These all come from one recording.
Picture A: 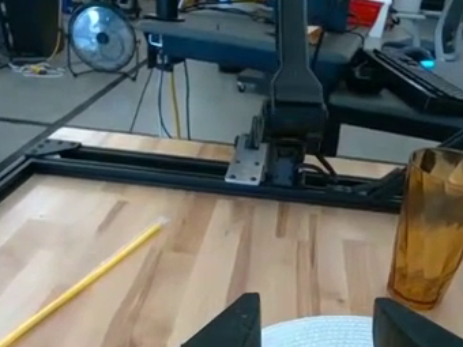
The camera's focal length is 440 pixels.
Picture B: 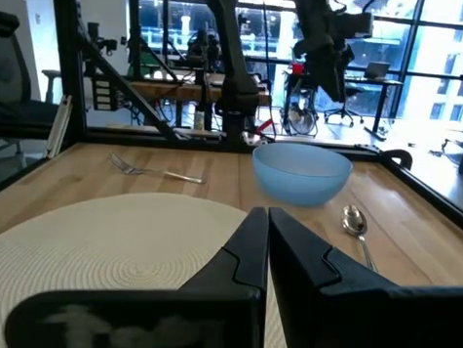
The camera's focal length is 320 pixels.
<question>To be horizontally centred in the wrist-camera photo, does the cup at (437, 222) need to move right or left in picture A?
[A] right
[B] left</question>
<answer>B</answer>
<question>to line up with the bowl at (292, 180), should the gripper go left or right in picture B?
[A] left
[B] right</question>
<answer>B</answer>
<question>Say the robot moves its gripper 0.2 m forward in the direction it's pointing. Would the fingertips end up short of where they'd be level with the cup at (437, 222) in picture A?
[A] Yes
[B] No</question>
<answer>A</answer>
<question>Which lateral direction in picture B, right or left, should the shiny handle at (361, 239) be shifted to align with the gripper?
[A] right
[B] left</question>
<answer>B</answer>
